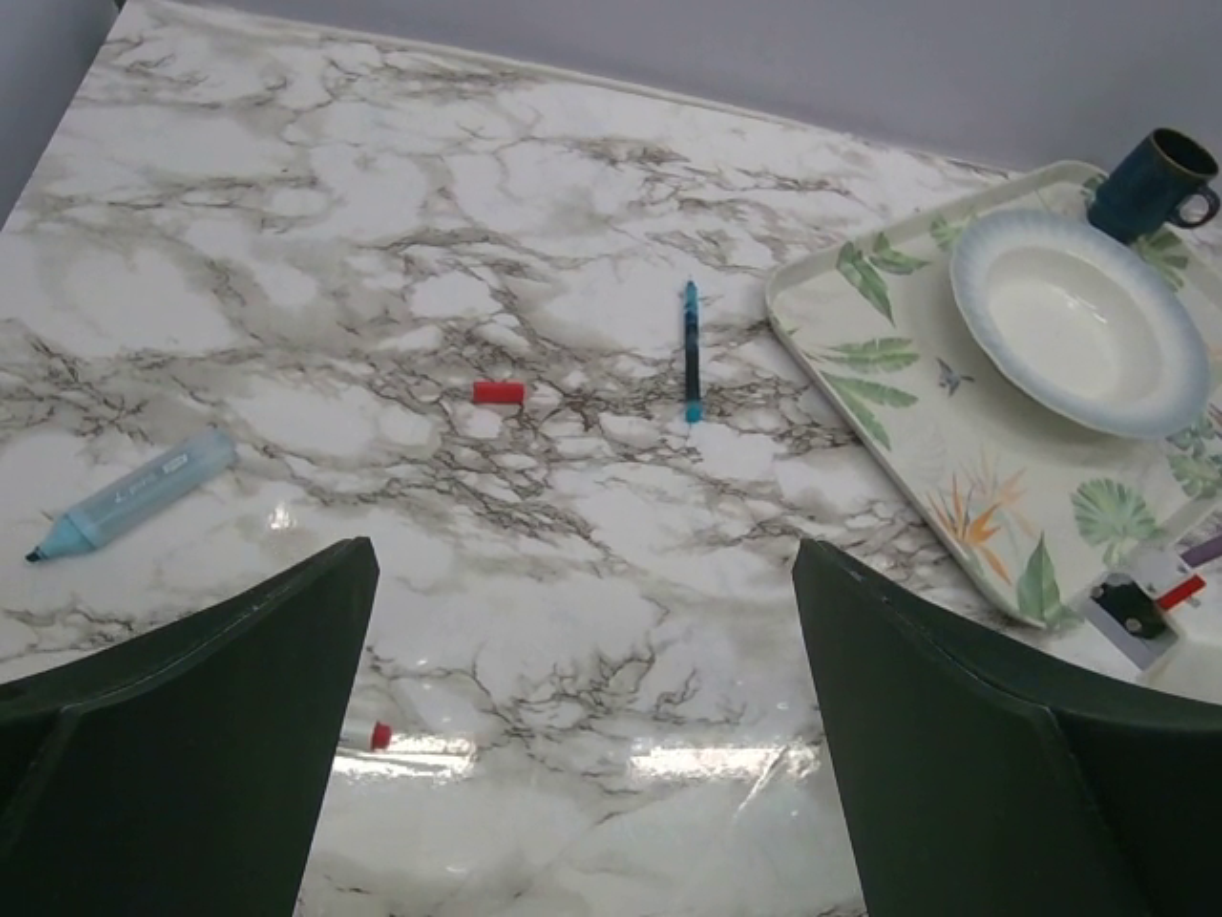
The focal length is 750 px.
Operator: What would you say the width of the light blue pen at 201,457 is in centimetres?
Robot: 2.3
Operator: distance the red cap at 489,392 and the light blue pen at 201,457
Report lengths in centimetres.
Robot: 15.9
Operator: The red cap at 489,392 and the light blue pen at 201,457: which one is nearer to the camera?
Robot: light blue pen
